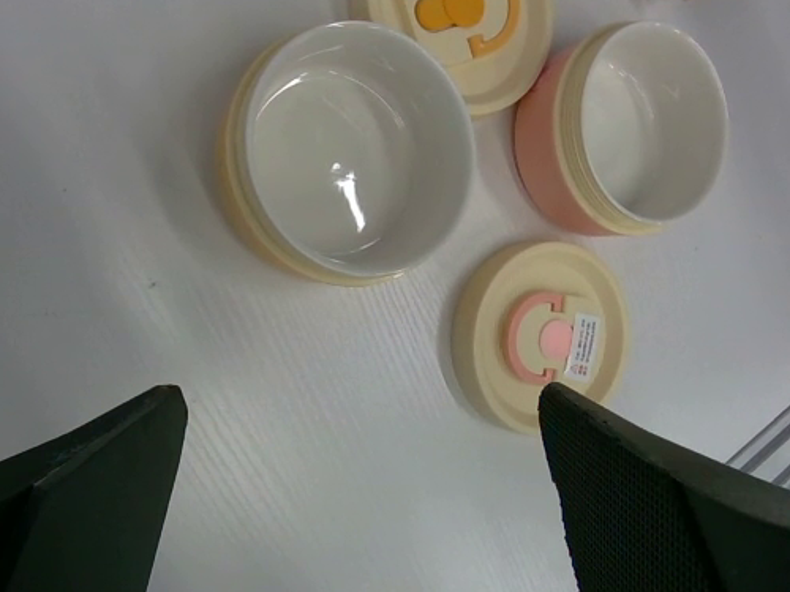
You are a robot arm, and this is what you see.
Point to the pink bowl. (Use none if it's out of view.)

(629, 122)

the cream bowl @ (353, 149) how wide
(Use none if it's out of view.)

11.3 cm

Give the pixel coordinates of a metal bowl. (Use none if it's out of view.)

none

